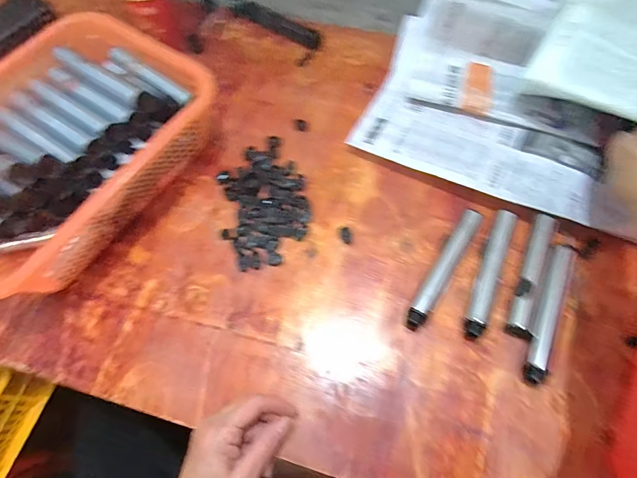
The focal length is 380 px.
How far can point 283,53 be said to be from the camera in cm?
58.9

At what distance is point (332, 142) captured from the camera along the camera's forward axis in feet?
1.688

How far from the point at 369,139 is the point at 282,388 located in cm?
32.3

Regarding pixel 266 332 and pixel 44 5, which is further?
pixel 44 5

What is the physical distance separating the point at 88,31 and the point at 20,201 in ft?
0.789

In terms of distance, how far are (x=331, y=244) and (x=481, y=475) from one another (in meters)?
0.279

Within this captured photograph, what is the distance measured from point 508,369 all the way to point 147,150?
17.54 inches

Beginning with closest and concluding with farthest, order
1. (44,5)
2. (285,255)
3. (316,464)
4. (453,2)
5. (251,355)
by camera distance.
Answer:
(316,464), (251,355), (285,255), (453,2), (44,5)

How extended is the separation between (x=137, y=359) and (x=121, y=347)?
0.075 ft

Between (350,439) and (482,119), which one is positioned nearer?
(350,439)

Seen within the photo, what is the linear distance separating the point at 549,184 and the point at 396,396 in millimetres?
316

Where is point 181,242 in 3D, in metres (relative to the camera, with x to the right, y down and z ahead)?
(-0.167, 0.006, 0.466)

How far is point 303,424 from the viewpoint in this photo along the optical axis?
0.360m

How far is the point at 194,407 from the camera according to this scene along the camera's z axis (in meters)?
0.379

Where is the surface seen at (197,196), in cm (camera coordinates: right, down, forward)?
(-15.4, -5.3, 49.2)

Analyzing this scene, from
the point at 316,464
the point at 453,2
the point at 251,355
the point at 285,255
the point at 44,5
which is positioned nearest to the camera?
the point at 316,464

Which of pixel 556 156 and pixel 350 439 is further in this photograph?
pixel 556 156

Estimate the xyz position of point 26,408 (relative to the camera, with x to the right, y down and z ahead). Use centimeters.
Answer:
(-45.6, 26.6, 58.9)

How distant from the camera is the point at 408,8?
1.780 ft

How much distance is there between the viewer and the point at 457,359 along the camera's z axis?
0.380 m

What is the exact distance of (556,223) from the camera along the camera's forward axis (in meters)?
0.423

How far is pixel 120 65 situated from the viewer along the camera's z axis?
20.54 inches

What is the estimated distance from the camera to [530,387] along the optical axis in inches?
14.26
